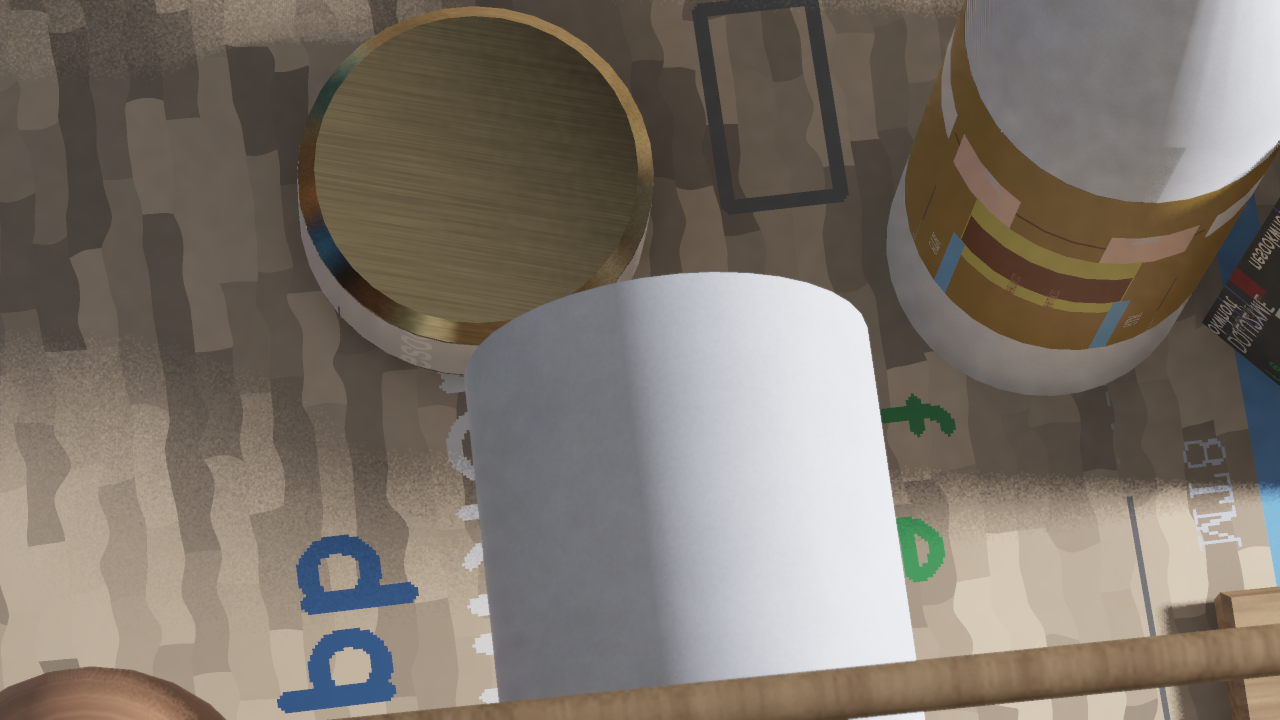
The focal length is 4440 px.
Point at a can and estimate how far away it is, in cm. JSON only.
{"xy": [469, 180], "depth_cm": 105.4}
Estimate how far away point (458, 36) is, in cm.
106.4
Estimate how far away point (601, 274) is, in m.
1.050
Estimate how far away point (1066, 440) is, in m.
1.081
